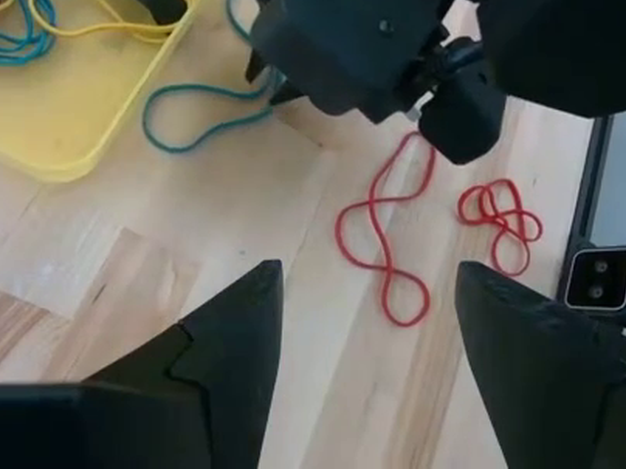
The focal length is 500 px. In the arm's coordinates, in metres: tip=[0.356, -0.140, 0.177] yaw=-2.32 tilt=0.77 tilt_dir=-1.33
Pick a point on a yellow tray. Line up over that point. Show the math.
Yellow tray: at (48, 107)
Where the gripper would land: (193, 311)
Gap right in the image ≈ -0.075 m
Gap up in the image ≈ 0.093 m
Image right, in the arm's axes = (cos(yaw), sin(yaw)) = (cos(-2.32), sin(-2.32)) = (-0.681, -0.732)
Image up, in the arm's axes = (-sin(yaw), cos(yaw)) = (0.732, -0.681)
Move = gap right · image right + gap up · image up = -0.075 · (-0.681, -0.732) + 0.093 · (0.732, -0.681) = (0.119, -0.008) m
Goal = tip + move = (0.356, -0.140) + (0.119, -0.008) = (0.475, -0.148) m
Length of the move = √(0.119² + (-0.008)²) = 0.119 m
Lined up before the move (within 0.02 m)? 0.119 ≥ 0.02, so no
